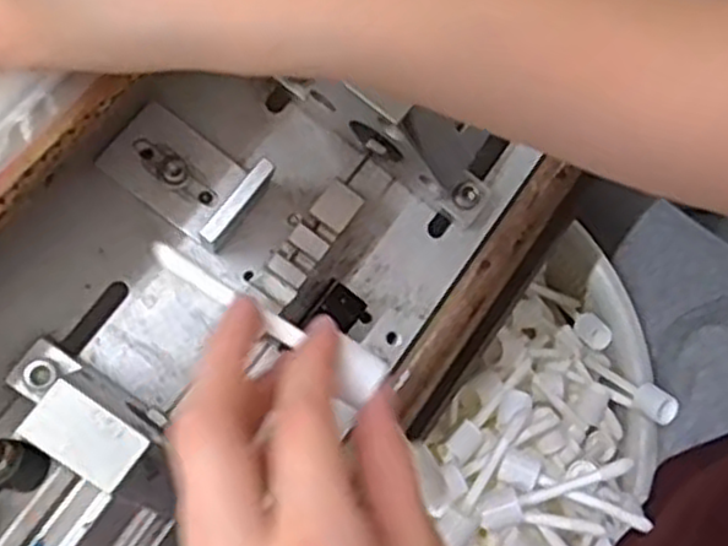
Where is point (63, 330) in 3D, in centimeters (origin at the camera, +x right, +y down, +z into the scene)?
(-11.7, 2.1, 35.7)

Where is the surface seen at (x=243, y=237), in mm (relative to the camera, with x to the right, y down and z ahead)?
(-50, -16, 368)

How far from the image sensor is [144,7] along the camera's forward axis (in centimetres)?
22.4

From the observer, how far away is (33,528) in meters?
0.30

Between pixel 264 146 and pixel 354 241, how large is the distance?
5.7 cm

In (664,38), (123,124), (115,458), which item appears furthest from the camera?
(123,124)

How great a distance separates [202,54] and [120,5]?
2.4cm

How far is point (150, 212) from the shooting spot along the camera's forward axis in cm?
36.0

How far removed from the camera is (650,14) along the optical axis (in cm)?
23.1

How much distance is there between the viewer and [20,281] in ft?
1.16

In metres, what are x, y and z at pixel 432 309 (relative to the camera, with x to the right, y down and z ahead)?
(0.031, 0.016, 0.382)

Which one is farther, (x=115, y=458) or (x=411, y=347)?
(x=411, y=347)

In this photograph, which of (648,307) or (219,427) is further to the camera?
(648,307)

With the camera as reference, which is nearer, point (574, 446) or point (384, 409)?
point (384, 409)

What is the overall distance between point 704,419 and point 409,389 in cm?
21.6

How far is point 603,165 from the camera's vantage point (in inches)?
10.17

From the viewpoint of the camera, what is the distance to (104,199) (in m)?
0.36

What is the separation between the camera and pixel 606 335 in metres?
0.56

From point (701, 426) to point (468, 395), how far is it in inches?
5.46

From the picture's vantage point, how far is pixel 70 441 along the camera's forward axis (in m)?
0.29

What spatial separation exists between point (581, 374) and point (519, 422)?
0.12 metres

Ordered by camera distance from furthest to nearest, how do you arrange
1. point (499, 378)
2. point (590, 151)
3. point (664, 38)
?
point (499, 378) > point (590, 151) > point (664, 38)

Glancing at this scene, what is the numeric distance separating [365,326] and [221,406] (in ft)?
0.47
